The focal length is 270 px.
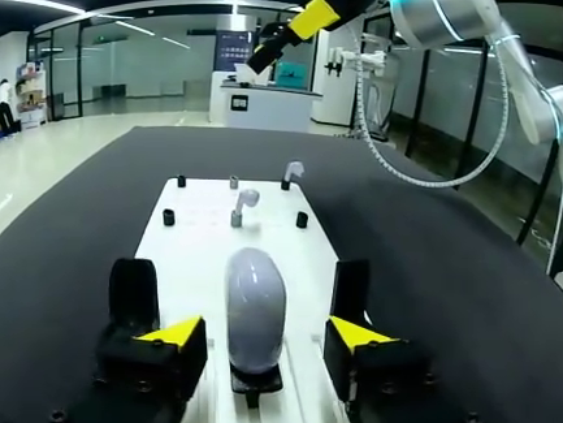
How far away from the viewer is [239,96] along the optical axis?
7.613 feet

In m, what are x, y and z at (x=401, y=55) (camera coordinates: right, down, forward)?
(1.735, -2.257, 3.224)

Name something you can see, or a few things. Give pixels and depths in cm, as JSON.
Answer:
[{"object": "black stand", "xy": [256, 385], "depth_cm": 9.4}, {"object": "pale lavender-grey earbud case", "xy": [255, 307], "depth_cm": 8.8}]

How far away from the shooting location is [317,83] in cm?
383.6

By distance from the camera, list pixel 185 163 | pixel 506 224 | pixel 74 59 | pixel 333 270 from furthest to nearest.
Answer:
pixel 74 59, pixel 506 224, pixel 185 163, pixel 333 270

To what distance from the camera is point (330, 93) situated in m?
3.804

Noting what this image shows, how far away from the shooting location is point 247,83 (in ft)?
7.731

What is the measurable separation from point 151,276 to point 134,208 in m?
0.165

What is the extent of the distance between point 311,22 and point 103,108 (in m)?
5.361

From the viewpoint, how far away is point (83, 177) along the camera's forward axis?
328mm

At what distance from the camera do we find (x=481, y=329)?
0.500 ft

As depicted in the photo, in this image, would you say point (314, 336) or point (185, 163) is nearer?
point (314, 336)

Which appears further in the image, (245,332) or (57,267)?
(57,267)

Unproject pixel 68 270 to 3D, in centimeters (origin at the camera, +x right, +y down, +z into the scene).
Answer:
(-16.8, 4.5, 16.5)

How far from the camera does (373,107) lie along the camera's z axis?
324.2cm

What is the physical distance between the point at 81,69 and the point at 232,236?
5665 mm

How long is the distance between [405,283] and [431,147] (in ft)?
11.195

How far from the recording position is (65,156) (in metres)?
2.198
